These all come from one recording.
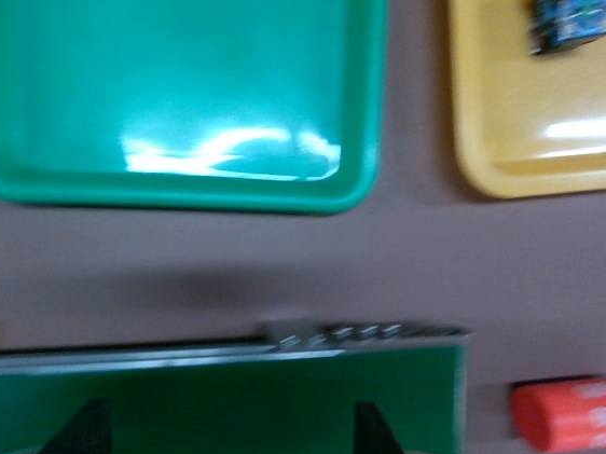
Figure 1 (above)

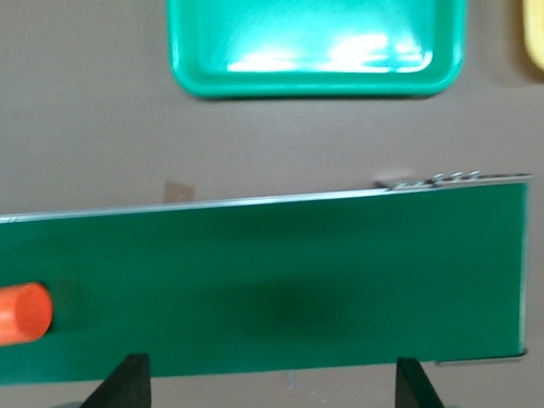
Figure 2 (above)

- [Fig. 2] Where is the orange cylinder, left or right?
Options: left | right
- left
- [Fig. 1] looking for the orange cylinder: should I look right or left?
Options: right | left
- right
